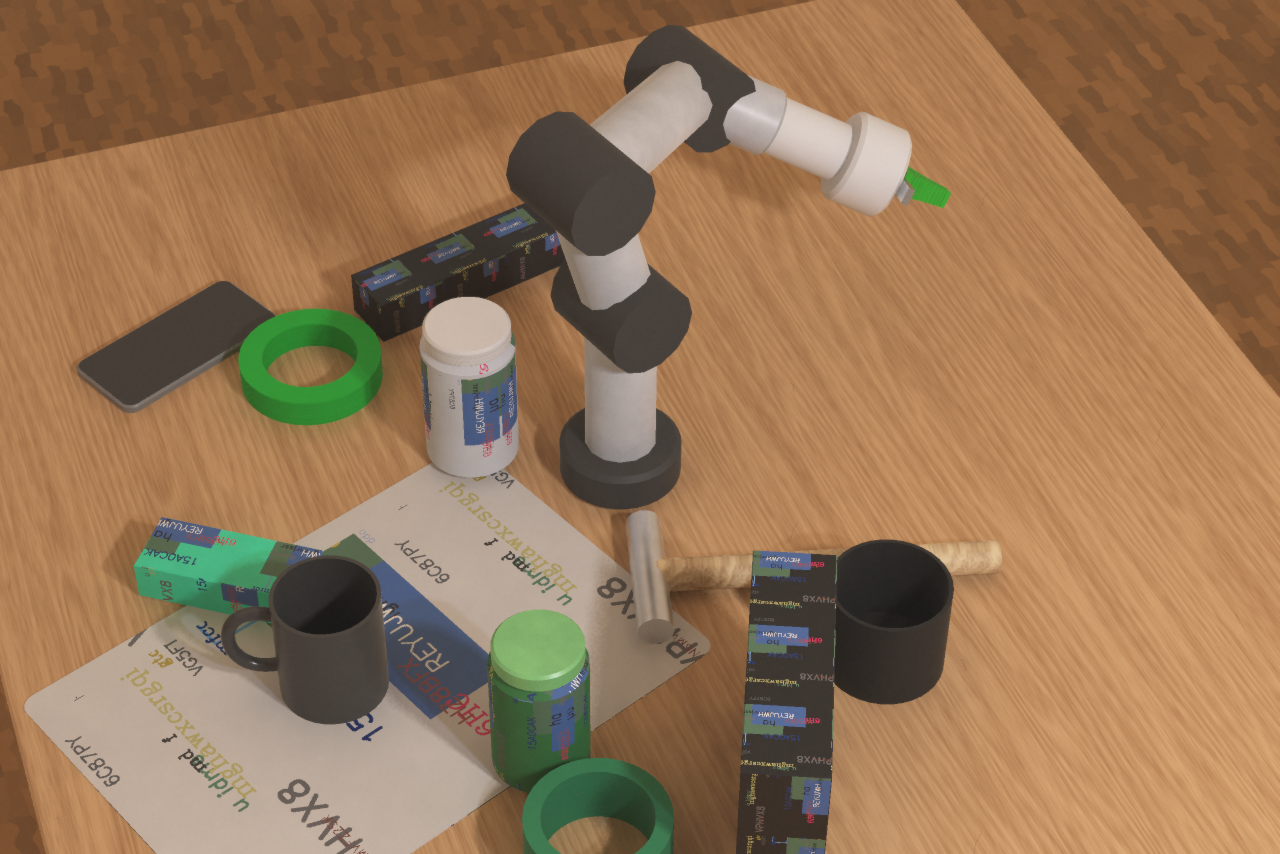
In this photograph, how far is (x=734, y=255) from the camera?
217.6 centimetres

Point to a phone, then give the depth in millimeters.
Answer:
(174,347), 2072 millimeters

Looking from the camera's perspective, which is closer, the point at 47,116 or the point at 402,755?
the point at 402,755

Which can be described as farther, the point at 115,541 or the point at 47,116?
the point at 47,116

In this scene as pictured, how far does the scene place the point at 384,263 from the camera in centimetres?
210.2

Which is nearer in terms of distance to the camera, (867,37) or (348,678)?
(348,678)

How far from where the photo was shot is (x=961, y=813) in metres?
1.744

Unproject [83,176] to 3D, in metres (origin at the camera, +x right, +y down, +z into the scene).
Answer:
(-0.489, -0.220, 2.247)

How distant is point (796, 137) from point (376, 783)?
23.86 inches

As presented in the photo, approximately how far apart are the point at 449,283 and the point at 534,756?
515 millimetres

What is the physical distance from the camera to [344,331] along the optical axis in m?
2.064

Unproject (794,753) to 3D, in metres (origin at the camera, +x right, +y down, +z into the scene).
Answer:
(0.095, 0.201, 1.575)

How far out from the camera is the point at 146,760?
177.1 centimetres

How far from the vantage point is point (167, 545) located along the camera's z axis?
187.5cm

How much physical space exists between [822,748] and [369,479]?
1.754ft

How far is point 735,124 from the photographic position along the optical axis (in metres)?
1.977

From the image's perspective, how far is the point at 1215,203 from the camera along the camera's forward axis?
3580 mm

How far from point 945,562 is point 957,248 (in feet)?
1.292
